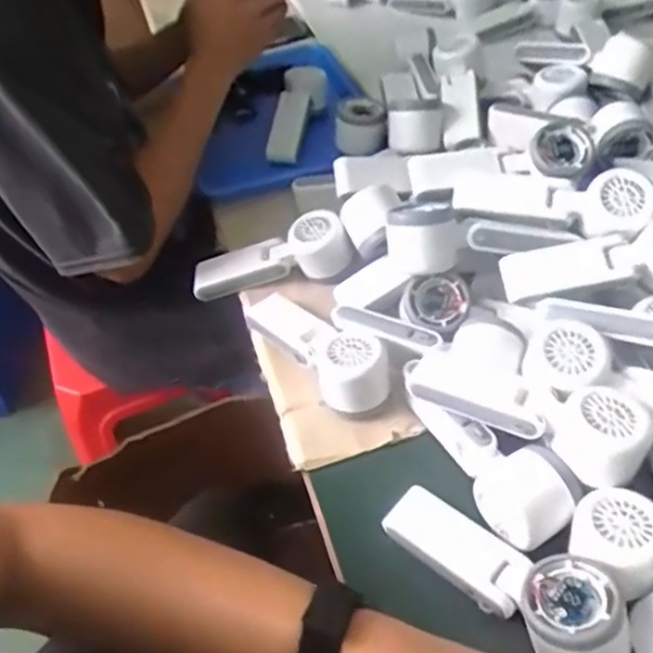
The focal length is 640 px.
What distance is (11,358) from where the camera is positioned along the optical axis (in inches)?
65.00

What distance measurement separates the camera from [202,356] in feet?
3.040

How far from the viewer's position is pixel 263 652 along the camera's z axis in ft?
1.101

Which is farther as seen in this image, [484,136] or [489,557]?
[484,136]

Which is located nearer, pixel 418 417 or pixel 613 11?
pixel 418 417

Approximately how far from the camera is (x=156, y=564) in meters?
0.355

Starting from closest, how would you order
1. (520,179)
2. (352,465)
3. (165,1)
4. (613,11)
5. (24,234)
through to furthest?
(352,465), (520,179), (24,234), (613,11), (165,1)

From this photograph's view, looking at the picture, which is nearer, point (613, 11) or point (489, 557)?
point (489, 557)

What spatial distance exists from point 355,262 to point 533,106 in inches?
11.59

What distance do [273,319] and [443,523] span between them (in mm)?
254

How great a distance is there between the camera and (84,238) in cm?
71.8

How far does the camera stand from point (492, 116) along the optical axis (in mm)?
721

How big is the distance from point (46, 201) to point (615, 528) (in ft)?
1.991

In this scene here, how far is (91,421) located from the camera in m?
1.064

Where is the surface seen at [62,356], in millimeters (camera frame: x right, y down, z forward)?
(-399, 46, 974)

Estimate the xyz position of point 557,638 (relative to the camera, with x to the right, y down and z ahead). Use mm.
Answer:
(133, 179, 370)

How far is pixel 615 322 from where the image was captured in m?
0.495

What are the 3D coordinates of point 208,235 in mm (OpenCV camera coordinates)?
(-145, -112, 792)

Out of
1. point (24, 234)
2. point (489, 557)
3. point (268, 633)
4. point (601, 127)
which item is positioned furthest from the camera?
point (24, 234)

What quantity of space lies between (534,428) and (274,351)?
255 millimetres

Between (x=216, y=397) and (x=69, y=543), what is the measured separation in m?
0.628

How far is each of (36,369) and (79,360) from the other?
2.702ft

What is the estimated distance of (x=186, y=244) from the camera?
2.637ft
